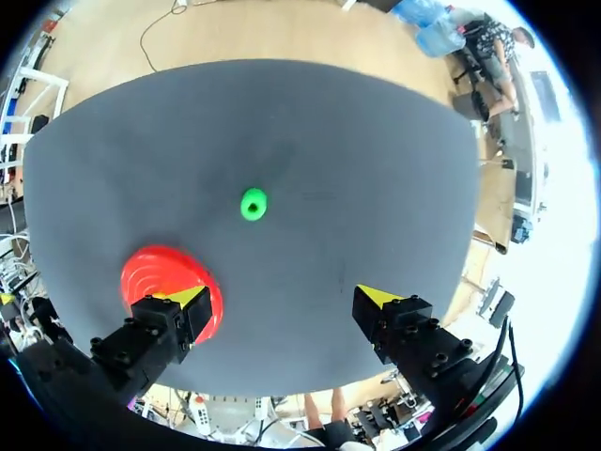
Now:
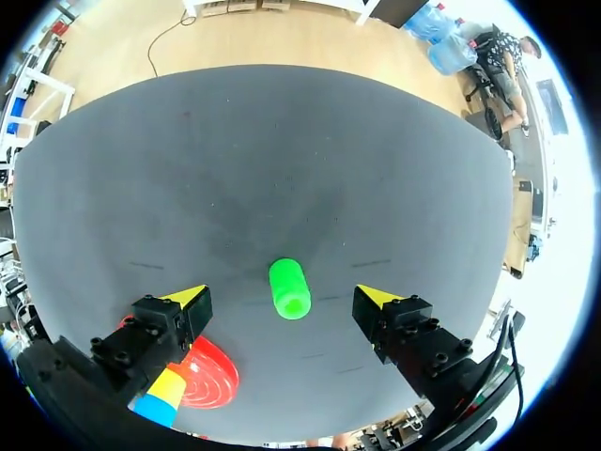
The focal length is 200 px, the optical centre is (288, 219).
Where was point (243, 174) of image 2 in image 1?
[226, 133]
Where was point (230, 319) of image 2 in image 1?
[216, 241]
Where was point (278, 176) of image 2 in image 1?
[249, 133]
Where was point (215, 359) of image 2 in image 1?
[203, 279]
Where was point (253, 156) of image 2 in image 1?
[232, 121]
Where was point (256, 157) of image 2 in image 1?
[234, 122]
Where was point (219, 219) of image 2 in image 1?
[209, 163]
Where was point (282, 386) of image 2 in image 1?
[260, 314]
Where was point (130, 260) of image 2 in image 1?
[143, 202]
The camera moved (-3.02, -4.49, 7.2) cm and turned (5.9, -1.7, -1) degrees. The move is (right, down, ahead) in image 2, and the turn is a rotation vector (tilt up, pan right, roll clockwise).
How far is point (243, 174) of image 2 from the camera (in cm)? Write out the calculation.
In image 1: (226, 133)
Lens distortion: too large to triangulate
Estimated depth ≈ 15.3 cm
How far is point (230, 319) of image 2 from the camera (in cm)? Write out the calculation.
In image 1: (216, 241)
Lens distortion: too large to triangulate
Estimated depth ≈ 16.9 cm
